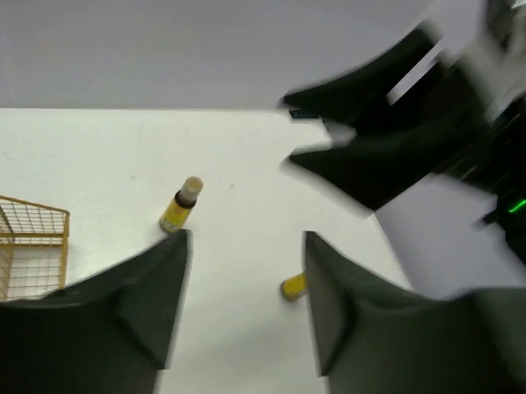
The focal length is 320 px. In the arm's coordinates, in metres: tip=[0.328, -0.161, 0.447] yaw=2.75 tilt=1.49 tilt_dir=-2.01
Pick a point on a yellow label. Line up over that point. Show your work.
Yellow label: at (174, 217)
Where the gripper would land: (117, 357)
Offset right in the picture: about 0.036 m
Offset up in the picture: about 0.212 m
Picture right, in the arm's axes = (cos(yaw), sin(yaw)) = (cos(2.75), sin(2.75)) = (-0.924, 0.382)
Picture up, in the arm's axes = (-sin(yaw), cos(yaw)) = (-0.382, -0.924)
Move = offset right * picture right + offset up * picture up = 0.036 * (-0.924, 0.382) + 0.212 * (-0.382, -0.924) = (-0.114, -0.182) m
New position = tip + move = (0.328, -0.161) + (-0.114, -0.182) = (0.214, -0.343) m
Distance to move = sqrt((-0.114)^2 + (-0.182)^2) = 0.215 m
Lined up already (within 0.02 m)? 0.215 >= 0.02, so no
